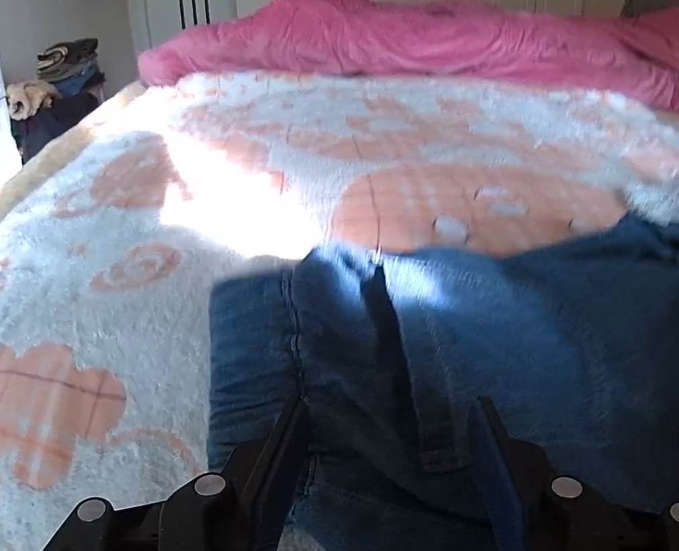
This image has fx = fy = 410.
Q1. Quick one: depth of the spot at pixel 175,452, in cm? Just the number.
A1. 16.4

Q2. How far from the camera would you say the spot at pixel 463,97 is, in cm? Just the number.
A2. 60.4

Q3. quick check: the spot at pixel 648,465 or the spot at pixel 551,255 closer to cam?
A3. spot at pixel 648,465

Q4. Find which of the spot at pixel 372,182 and the spot at pixel 127,55 lies farther from the camera.
A4. spot at pixel 127,55

Q5. I'd like the distance from the camera to the spot at pixel 139,163. [cm] Just the number.
A5. 43.5

Q6. Report the point-to-point distance between the spot at pixel 648,465 and the spot at pixel 372,182. [cm] Just the number.
A6. 29.8

